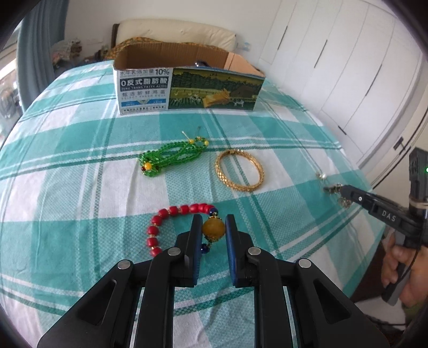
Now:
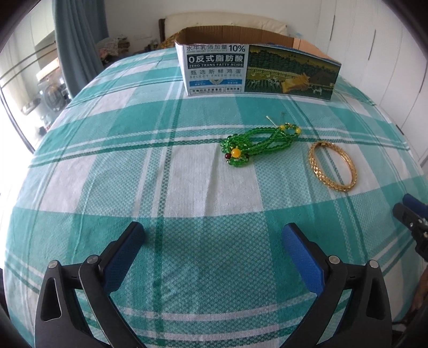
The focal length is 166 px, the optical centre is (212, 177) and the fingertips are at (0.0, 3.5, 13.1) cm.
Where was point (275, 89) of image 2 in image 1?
[196, 104]
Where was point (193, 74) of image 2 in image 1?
[124, 96]
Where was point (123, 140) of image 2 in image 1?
[67, 157]
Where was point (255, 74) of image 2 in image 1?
[178, 93]
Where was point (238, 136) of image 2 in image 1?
[150, 153]
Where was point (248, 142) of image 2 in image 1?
[159, 157]
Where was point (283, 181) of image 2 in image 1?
[188, 186]
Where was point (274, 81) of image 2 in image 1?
[195, 98]
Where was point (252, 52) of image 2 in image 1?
[175, 74]
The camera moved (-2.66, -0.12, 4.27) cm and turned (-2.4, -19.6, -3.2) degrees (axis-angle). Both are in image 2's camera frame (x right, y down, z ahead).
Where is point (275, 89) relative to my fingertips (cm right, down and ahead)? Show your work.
In image 1: (196, 104)
Lens distortion: too large to triangulate
Depth by eye ≈ 22.2 cm
Right of the camera ≈ 10.0 cm
Down from the camera ≈ -14.0 cm
Offset = (right, down, depth) − fingertips = (10.0, -14.0, 22.2) − (0.0, 3.5, 13.1) = (10.0, -17.5, 9.1) cm
If I closed now, would that point be between the fingertips? no
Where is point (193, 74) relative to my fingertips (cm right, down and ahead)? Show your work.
In image 1: (124, 96)
Lens distortion: too large to triangulate
Depth by eye ≈ 19.4 cm
Right of the camera ≈ -2.5 cm
Down from the camera ≈ -14.1 cm
Offset = (right, down, depth) − fingertips = (-2.5, -14.1, 19.4) − (0.0, 3.5, 13.1) = (-2.5, -17.6, 6.3) cm
If I closed now, would that point be between the fingertips? no
